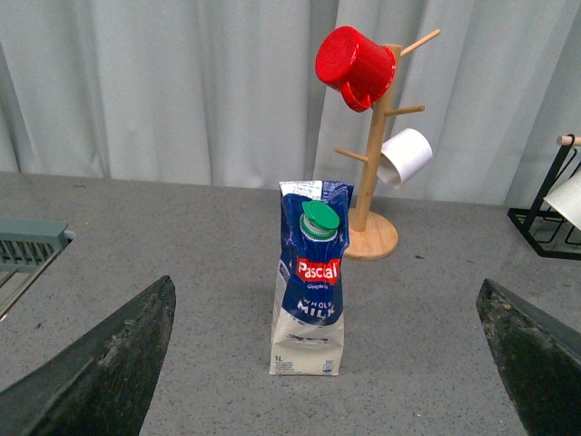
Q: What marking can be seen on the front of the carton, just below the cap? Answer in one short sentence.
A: There is a red label with white lettering.
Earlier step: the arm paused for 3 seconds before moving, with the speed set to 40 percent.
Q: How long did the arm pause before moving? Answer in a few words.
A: 3 seconds
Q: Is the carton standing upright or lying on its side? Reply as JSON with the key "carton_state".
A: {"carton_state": "upright"}
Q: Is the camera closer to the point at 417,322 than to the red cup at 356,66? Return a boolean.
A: false
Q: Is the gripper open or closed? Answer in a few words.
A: The gripper is open.
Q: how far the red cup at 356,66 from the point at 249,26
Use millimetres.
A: 262 millimeters
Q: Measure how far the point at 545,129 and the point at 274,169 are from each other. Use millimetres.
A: 503 millimeters
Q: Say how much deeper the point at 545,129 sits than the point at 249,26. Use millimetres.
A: 90 millimeters
